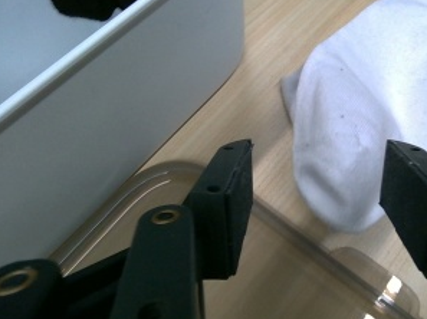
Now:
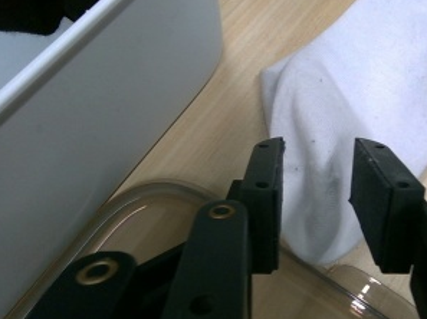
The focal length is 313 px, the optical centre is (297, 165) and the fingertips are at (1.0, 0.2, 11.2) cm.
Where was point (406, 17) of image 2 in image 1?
[410, 28]
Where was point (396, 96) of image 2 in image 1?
[400, 96]
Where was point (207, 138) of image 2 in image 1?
[225, 127]
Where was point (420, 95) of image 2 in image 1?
[422, 95]
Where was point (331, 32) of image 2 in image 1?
[346, 31]
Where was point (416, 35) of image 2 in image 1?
[418, 44]
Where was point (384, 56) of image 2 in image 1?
[390, 60]
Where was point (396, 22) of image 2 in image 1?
[401, 31]
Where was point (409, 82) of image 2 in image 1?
[411, 84]
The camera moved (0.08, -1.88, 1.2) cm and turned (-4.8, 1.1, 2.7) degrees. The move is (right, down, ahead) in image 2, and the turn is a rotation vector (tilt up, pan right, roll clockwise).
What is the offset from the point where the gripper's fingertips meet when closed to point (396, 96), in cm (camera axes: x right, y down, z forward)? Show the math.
Match in image 1: (400, 96)
Lens distortion: small
Without the rotation = (400, 96) rotated by (4.8, -1.1, -2.7) degrees = (392, 64)
Disparity in y = 64 - 96 = -32 px
Pixels from centre = 64 - 165 = -101 px
Depth = (focal length · move down - pixels from centre · move ahead) / disparity = (313 · (-1.88) - (-101) · 1.2) / (-32) = (-588.44 - (-121.2)) / (-32) = -467.24 / (-32) = 14.6 cm
Right of the camera = (x - centre x) · depth / focal length = (396 - 297) · 14.6 / 313 = 4.6 cm
Down from the camera = (y - centre y) · depth / focal length = (96 - 165) · 14.6 / 313 = -3.2 cm
From the fingertips = (right, down, depth) - fingertips = (4.6, -3.2, 14.6) - (1.0, 0.2, 11.2) = (3.6, -3.4, 3.4) cm
Between the fingers? no
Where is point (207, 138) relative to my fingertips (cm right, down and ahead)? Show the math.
Match in image 1: (225, 127)
Lens distortion: small
Without the rotation = (225, 127) rotated by (4.8, -1.1, -2.7) degrees = (215, 103)
Disparity in y = 103 - 138 = -35 px
Pixels from centre = 103 - 165 = -62 px
Depth = (focal length · move down - pixels from centre · move ahead) / disparity = (313 · (-1.88) - (-62) · 1.2) / (-35) = (-588.44 - (-74.4)) / (-35) = -514.04 / (-35) = 14.7 cm
Right of the camera = (x - centre x) · depth / focal length = (207 - 297) · 14.7 / 313 = -4.2 cm
Down from the camera = (y - centre y) · depth / focal length = (138 - 165) · 14.7 / 313 = -1.3 cm
From the fingertips = (right, down, depth) - fingertips = (-4.2, -1.3, 14.7) - (1.0, 0.2, 11.2) = (-5.2, -1.5, 3.5) cm
Between the fingers? no
